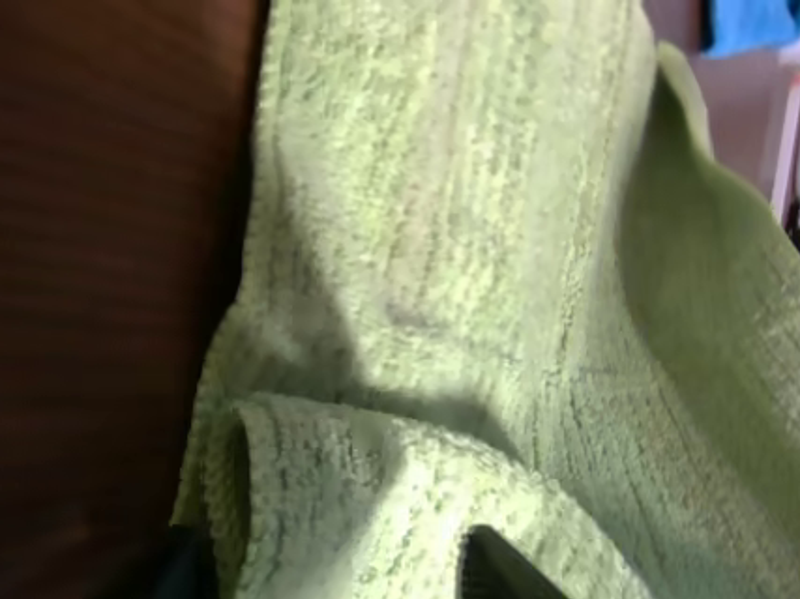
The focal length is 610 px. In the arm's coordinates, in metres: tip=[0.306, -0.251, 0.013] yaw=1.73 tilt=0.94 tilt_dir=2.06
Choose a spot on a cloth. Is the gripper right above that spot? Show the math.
Cloth: pixel (540, 352)
Spot straight below the gripper: (315, 550)
Gap right in the image ≈ 0.137 m
Gap up in the image ≈ 0.008 m
Image right, in the arm's axes = (cos(yaw), sin(yaw)) = (cos(1.73), sin(1.73)) = (-0.159, 0.987)
Image up, in the arm's axes = (-sin(yaw), cos(yaw)) = (-0.987, -0.159)
Move = gap right · image right + gap up · image up = 0.137 · (-0.159, 0.987) + 0.008 · (-0.987, -0.159) = (-0.030, 0.134) m
New position = tip + move = (0.306, -0.251) + (-0.030, 0.134) = (0.276, -0.117) m
Length of the move = √((-0.030)² + 0.134²) = 0.137 m
Lined up (within 0.02 m)? 0.137 ≥ 0.02, so no
